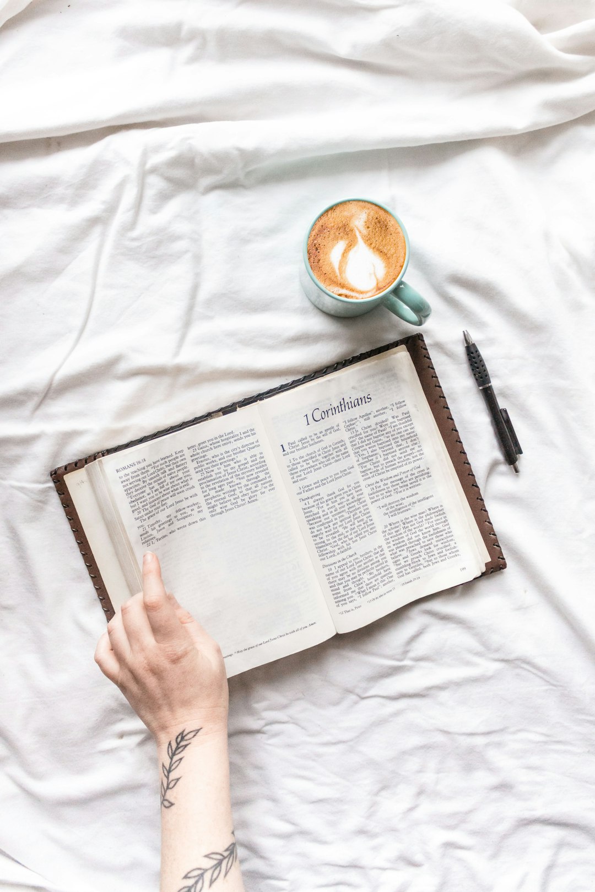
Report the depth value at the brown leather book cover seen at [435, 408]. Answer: Its depth is about 74.7 cm.
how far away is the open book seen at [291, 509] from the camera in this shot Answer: Roughly 73.4 cm from the viewpoint.
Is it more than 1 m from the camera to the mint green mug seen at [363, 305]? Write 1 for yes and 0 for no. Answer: 0
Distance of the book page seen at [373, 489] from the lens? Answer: I'd estimate 74.2 cm.
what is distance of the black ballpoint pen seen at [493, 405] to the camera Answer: 75.2 cm, roughly.
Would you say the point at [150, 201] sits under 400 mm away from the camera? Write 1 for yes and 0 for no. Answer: 0
